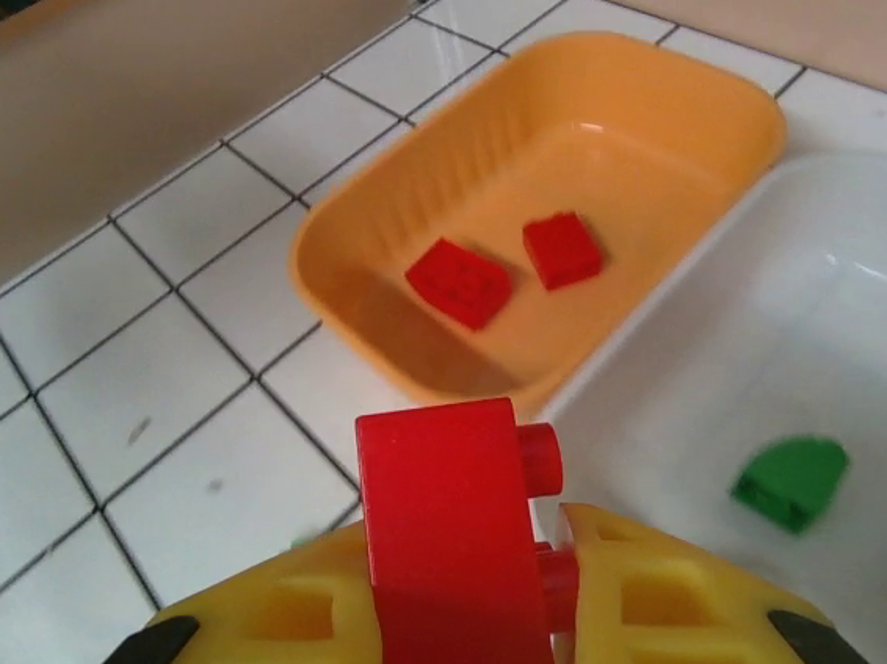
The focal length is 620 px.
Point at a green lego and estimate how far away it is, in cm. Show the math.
Pixel: (793, 478)
Endpoints: (768, 517), (817, 436)
Span in the image = √((817 - 768)² + (517 - 436)²) = 95 px
Real span ≈ 3.9 cm
Depth = focal length · real span / span in the image = 620 · 3.9 / 95 = 25.5 cm
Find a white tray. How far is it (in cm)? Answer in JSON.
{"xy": [810, 318], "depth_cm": 30.5}
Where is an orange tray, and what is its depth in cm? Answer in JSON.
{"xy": [611, 127], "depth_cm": 39.2}
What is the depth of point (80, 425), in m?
0.346
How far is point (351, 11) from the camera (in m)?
0.580
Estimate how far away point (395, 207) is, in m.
0.352
